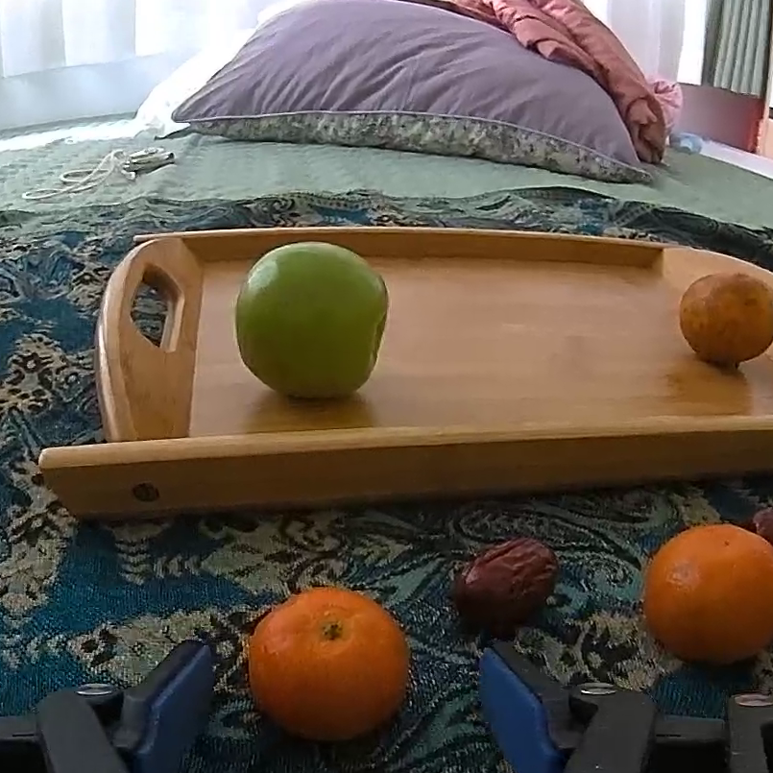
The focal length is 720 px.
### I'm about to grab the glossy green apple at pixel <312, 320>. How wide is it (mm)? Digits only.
53

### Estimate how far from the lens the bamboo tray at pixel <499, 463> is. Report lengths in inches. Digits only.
8.7

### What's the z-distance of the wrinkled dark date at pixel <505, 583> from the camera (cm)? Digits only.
17.4

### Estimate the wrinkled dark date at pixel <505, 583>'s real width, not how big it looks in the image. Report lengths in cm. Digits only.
3.0

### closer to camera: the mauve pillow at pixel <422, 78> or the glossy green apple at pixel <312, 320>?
glossy green apple

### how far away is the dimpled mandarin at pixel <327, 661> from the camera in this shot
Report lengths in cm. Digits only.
14.4

